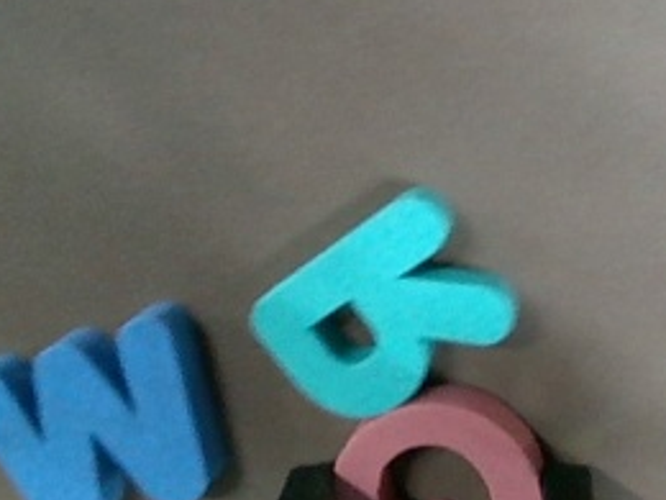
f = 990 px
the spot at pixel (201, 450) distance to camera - 16.3 cm
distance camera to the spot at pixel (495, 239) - 14.9 cm
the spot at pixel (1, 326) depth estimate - 17.5 cm
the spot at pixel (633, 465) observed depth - 15.3 cm
